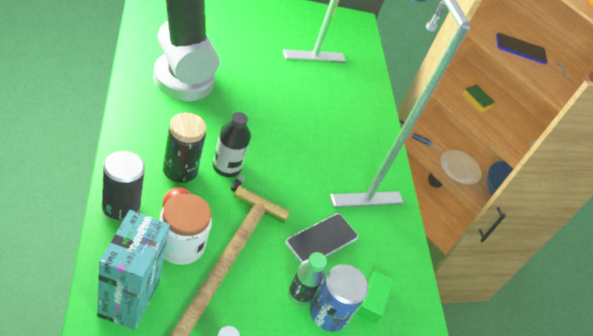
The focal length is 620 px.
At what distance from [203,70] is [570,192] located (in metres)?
0.99

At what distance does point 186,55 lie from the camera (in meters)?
1.25

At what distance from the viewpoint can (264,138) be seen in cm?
132.8

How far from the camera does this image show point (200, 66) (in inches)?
50.65

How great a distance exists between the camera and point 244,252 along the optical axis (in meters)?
1.13

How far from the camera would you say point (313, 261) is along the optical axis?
1015mm

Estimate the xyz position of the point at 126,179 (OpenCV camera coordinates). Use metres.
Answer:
(-0.276, 0.019, 1.023)

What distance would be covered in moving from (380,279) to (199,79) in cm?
56.4

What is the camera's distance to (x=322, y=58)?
1.54 m

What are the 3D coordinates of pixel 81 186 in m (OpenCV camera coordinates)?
(-0.661, 0.056, 1.939)

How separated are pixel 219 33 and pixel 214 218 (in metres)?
0.55

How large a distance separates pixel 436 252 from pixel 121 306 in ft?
4.60

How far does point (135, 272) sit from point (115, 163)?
238 millimetres

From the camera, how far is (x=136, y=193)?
1065 millimetres

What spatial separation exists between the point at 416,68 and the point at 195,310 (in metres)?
2.04

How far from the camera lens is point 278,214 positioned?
3.872 ft

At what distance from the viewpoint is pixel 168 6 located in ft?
3.90

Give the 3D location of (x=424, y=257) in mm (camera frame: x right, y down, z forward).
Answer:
(259, 181, 1231)
